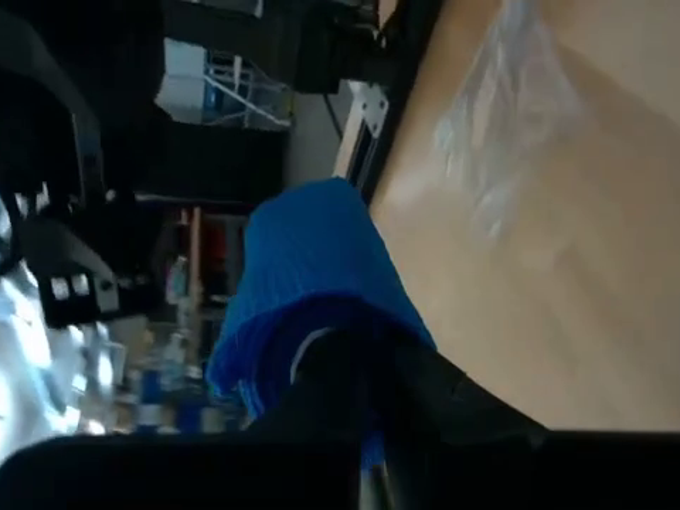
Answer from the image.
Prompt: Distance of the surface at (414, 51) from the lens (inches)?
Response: 19.5 inches

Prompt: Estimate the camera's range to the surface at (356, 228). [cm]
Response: 12.8 centimetres

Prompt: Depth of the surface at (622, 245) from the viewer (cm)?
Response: 26.0 centimetres

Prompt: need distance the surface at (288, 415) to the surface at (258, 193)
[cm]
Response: 473.8 centimetres

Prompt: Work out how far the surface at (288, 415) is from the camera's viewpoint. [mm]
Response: 61 millimetres

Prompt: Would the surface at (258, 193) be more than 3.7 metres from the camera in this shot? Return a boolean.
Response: True

